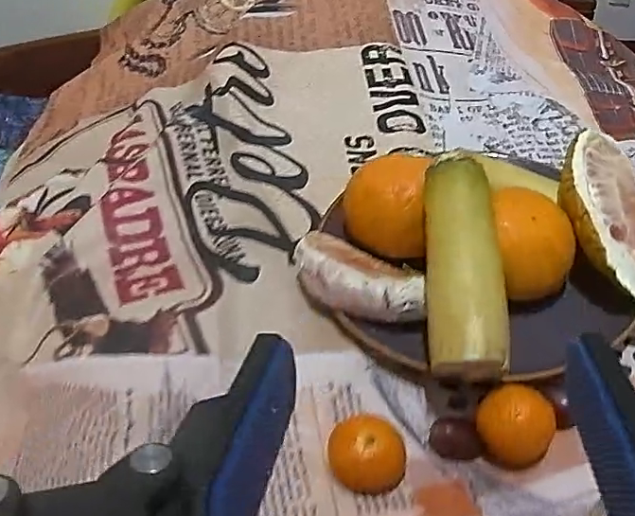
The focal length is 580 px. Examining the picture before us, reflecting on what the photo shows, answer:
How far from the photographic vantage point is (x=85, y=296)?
303 mm

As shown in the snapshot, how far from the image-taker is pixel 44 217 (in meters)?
0.363

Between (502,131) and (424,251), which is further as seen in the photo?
(502,131)

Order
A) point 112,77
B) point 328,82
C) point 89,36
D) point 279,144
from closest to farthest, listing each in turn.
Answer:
point 279,144, point 328,82, point 112,77, point 89,36

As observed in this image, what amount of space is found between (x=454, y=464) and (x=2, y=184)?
1.678 feet

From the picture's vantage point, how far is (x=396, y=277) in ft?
0.950

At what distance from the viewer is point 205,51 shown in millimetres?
546

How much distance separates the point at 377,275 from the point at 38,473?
0.637 feet

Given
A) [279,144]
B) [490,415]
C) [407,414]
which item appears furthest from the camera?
[279,144]

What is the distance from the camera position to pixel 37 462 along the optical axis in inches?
9.53

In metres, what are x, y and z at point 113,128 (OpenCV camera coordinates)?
(-0.187, -0.110, 0.493)

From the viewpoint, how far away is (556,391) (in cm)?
25.7

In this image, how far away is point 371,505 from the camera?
23.4 cm

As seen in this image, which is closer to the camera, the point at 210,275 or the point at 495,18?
the point at 210,275

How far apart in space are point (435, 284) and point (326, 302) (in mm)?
65

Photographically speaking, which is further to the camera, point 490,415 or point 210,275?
point 210,275

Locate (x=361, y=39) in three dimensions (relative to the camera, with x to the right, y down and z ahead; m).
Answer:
(0.038, -0.205, 0.520)

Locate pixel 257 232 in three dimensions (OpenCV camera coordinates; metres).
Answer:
(-0.036, -0.015, 0.349)

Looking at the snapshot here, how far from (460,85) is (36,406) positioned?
434 millimetres

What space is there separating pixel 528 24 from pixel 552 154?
0.840 feet

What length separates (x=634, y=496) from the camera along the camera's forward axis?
0.065 meters

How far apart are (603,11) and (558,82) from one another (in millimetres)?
1410

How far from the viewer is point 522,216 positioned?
11.23 inches
